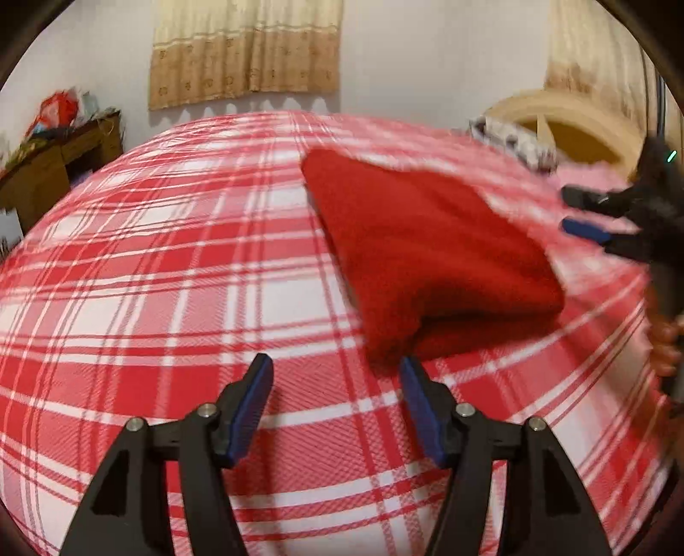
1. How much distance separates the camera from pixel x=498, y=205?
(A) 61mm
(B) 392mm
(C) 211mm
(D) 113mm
B
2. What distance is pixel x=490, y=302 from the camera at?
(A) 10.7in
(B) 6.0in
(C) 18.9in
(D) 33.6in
B
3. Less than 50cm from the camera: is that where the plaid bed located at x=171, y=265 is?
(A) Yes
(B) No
A
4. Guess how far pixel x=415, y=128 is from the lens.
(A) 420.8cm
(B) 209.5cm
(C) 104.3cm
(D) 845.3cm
C
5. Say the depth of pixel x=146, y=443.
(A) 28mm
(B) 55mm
B
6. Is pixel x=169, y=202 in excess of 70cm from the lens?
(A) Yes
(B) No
B
